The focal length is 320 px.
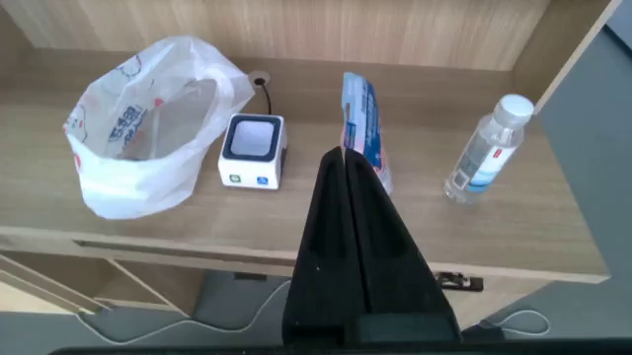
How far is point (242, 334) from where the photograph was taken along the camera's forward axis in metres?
0.970

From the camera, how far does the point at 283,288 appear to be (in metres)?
1.039

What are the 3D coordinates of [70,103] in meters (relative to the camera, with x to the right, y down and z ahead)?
(-0.438, -0.129, 0.577)

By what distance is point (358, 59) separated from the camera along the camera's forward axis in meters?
0.640

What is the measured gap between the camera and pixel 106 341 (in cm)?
96.5

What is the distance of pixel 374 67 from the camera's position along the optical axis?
25.16 inches

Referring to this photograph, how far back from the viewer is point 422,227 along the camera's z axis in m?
0.452

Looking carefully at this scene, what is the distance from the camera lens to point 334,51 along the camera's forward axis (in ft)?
2.074

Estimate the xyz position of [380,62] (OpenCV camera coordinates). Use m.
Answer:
(0.133, -0.223, 0.638)

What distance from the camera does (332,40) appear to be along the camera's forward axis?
61.3 cm

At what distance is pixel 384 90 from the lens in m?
0.600
